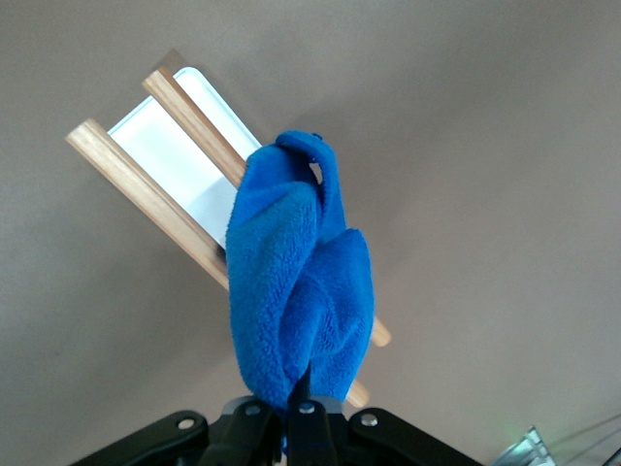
[request] Please tell me the depth of pixel column 378, row 195 as seen from the camera. I need it in cm. No need to be exact. Just the number.
[reply] 36
[request] How much distance lies between pixel column 582, row 201 and pixel column 375, row 423, point to point, in cm? No need to be exact. Just the number.
[reply] 47
[request] Give the depth of pixel column 70, row 275 relative to the camera. I need it in cm. No need to be exact. Just the number.
[reply] 30
[request] Need the farther of pixel column 582, row 201 and pixel column 375, row 423 from the camera.
[reply] pixel column 582, row 201
[request] For pixel column 331, row 130 and pixel column 277, row 288, which is farther from the camera?
[reply] pixel column 331, row 130
[request] How far off is pixel column 330, row 361 from whoever took this picture, in cm? No need to be exact. Just the number.
[reply] 17
[request] What's the spatial distance between pixel column 70, row 275 and pixel column 277, row 288, in cm? No need to be exact. Just the number.
[reply] 24
